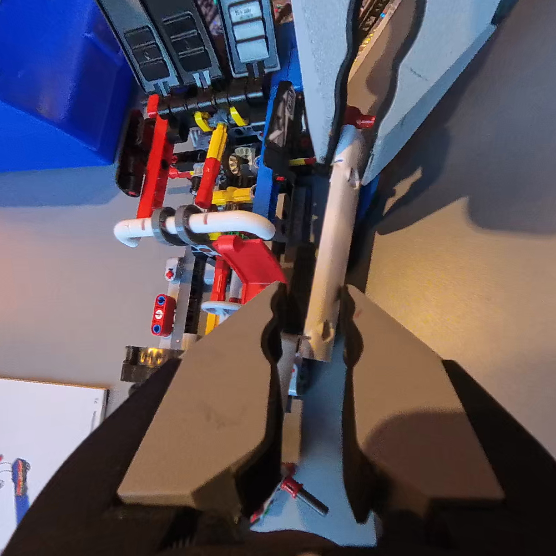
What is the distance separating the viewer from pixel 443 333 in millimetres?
164

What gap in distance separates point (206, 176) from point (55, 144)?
135mm

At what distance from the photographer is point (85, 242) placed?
11.04 inches

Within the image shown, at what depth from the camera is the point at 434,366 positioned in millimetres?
87

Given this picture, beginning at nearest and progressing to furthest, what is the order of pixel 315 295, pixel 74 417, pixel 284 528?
pixel 315 295, pixel 284 528, pixel 74 417

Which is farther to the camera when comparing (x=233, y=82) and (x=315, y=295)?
(x=233, y=82)

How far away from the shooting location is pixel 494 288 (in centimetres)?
16.1

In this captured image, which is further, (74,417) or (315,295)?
(74,417)

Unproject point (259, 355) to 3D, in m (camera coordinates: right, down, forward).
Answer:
(-0.005, 0.021, 0.095)

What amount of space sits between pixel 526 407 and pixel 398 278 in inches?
3.18

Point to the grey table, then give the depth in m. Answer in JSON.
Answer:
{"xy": [538, 264], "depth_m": 0.156}

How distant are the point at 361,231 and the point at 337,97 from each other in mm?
72

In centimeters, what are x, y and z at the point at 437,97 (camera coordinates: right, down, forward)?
(5.7, -6.3, 13.4)

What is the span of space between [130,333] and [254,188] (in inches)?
4.84

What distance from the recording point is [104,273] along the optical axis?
265mm

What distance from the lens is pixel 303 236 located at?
20.3cm

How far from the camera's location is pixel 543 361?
143 mm

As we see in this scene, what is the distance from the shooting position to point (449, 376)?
0.083 metres
